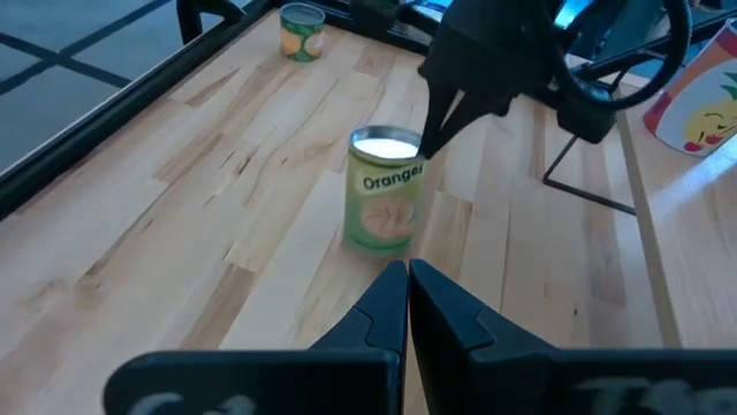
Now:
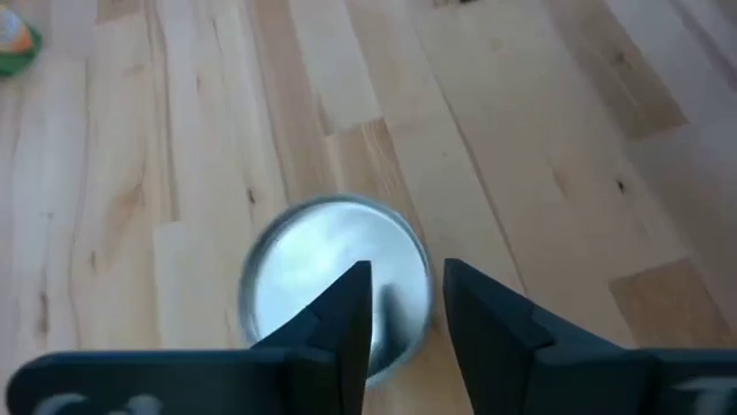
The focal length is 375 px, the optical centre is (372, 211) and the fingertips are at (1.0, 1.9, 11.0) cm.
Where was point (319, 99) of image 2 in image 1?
[444, 173]
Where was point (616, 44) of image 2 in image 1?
[610, 254]
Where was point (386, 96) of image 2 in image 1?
[480, 195]
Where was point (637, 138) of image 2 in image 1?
[597, 299]
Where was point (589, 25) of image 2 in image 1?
[601, 237]
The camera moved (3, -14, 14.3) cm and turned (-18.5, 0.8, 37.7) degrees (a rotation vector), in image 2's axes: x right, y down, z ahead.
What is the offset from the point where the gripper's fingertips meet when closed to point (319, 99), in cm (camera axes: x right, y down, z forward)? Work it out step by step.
In image 1: (444, 173)
Lens distortion: small
Without the rotation = (444, 173) rotated by (18.5, -0.8, -37.7) degrees = (363, 11)
Disparity in y = 11 − 99 = -88 px
Pixels from centre = 11 − 211 = -200 px
Depth = (focal length × move down − pixels from centre × move ahead) / disparity = (375 × (-14) − (-200) × 14.3) / (-88) = (-5250 − (-2860)) / (-88) = -2390 / (-88) = 27.2 cm
Right of the camera = (x − centre x) × depth / focal length = (319 − 372) × 27.2 / 375 = -3.8 cm
Down from the camera = (y − centre y) × depth / focal length = (99 − 211) × 27.2 / 375 = -8.1 cm
Offset = (right, down, depth) − fingertips = (-3.8, -8.1, 27.2) − (1.0, 1.9, 11.0) = (-4.8, -10.0, 16.2) cm
If I closed now, would that point be between the fingertips? no
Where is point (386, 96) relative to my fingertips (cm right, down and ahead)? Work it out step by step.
In image 1: (480, 195)
Lens distortion: small
Without the rotation = (480, 195) rotated by (18.5, -0.8, -37.7) degrees = (408, 7)
Disparity in y = 7 − 96 = -89 px
Pixels from centre = 7 − 211 = -204 px
Depth = (focal length × move down − pixels from centre × move ahead) / disparity = (375 × (-14) − (-204) × 14.3) / (-89) = (-5250 − (-2917.2)) / (-89) = -2332.8 / (-89) = 26.2 cm
Right of the camera = (x − centre x) × depth / focal length = (386 − 372) × 26.2 / 375 = 1.0 cm
Down from the camera = (y − centre y) × depth / focal length = (96 − 211) × 26.2 / 375 = -8.0 cm
Offset = (right, down, depth) − fingertips = (1.0, -8.0, 26.2) − (1.0, 1.9, 11.0) = (0.0, -9.9, 15.2) cm
If I closed now, would that point be between the fingertips? no
